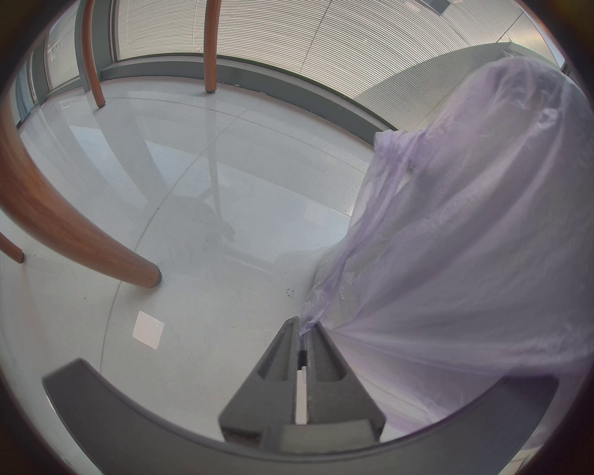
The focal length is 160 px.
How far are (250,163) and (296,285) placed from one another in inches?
7.48

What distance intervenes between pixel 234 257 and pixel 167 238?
8.5 centimetres

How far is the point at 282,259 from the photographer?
7.59 inches

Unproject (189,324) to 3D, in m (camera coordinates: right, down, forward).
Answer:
(-0.110, 0.088, 0.134)

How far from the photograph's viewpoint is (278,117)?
289mm

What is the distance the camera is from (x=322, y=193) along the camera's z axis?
24.9 centimetres

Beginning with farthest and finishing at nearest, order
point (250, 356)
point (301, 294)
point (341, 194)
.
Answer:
point (341, 194) > point (301, 294) > point (250, 356)

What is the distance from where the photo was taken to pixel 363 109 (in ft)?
1.099

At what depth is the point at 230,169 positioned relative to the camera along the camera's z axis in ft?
0.700

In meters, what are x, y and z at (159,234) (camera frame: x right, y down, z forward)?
(-0.164, -0.005, 0.154)

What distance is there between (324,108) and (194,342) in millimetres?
493

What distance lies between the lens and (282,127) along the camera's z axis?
28.1cm

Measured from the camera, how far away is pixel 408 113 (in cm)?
32.3

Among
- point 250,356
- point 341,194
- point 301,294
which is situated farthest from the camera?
point 341,194

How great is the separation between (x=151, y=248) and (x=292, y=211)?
0.609 ft

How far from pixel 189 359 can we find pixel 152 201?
19.3 centimetres

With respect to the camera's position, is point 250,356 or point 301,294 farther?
point 301,294

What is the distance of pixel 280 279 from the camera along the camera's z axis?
18.3 cm

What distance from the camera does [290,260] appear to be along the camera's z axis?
0.195 m

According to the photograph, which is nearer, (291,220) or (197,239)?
(197,239)

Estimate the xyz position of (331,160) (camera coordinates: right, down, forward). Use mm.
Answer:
(65, -150, 286)

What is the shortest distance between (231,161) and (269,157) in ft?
0.202

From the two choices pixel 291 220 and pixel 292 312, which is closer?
pixel 292 312
